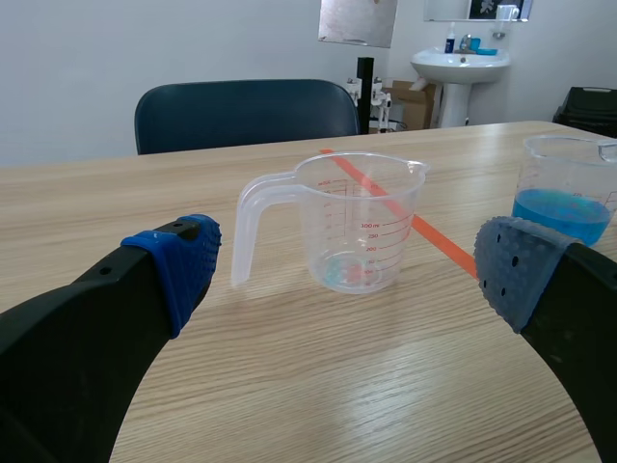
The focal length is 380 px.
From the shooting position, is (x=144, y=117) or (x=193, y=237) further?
(x=144, y=117)

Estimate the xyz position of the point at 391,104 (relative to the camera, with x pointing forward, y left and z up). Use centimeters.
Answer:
(269.8, -57.1, 95.4)

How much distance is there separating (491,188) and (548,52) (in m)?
2.67

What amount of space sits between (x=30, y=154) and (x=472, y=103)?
262.0 centimetres

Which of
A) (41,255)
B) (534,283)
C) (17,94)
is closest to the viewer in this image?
(534,283)

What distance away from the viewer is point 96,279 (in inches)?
3.02

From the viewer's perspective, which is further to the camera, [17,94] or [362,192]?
[17,94]

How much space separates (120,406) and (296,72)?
1.96 m

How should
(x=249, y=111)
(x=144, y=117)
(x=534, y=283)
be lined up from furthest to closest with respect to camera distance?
(x=249, y=111)
(x=144, y=117)
(x=534, y=283)

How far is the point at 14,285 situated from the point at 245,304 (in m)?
0.19

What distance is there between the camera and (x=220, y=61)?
164.9 centimetres

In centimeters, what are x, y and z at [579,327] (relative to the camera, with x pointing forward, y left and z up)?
(8.1, -5.8, -1.9)

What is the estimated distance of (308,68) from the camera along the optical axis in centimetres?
186.1

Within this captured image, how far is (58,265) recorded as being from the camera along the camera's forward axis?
320 mm

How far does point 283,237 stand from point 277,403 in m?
0.18

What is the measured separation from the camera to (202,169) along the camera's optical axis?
53.4cm

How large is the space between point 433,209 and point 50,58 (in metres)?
1.59

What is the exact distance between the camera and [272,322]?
26.1 centimetres

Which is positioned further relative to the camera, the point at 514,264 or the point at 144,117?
the point at 144,117

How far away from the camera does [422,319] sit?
10.41 inches

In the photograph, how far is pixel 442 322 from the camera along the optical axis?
262 millimetres

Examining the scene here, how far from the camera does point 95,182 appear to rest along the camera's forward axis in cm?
48.6

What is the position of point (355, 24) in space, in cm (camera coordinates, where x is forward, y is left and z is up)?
(21.7, -2.5, 12.4)
